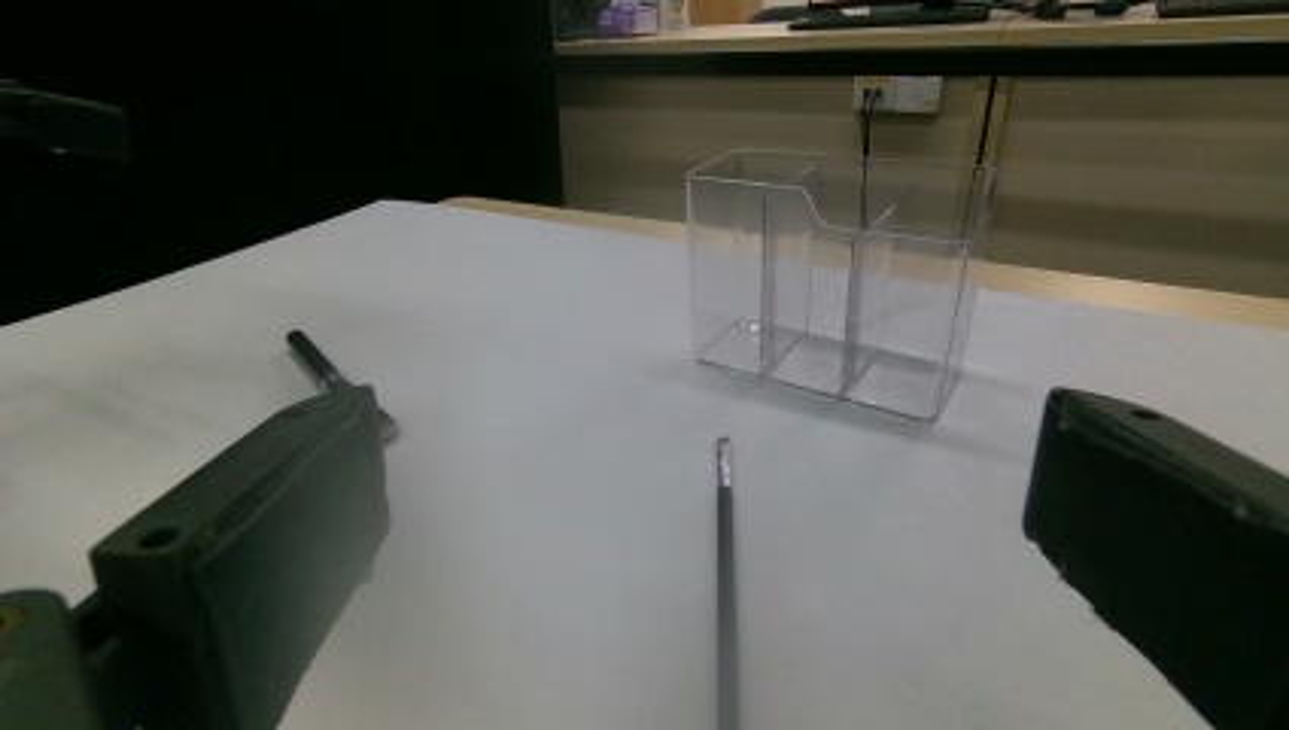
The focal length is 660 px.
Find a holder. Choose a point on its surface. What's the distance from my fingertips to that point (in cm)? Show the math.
Where the fingertips would meet: at (695, 402), depth ≈ 11.2 cm
Holder: at (834, 238), depth ≈ 27.9 cm
Ahead = object depth - fingertip depth = 27.9 - 11.2 = 16.7 cm
Right of the fingertips ≈ 7.2 cm
Down from the fingertips ≈ -5.9 cm
Total distance = √(ahead² + right² + down²) = √(16.7² + 7.2² + (-5.9)²) = 19.1 cm
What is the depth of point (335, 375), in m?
0.352
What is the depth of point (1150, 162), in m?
1.199
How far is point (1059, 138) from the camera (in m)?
1.261
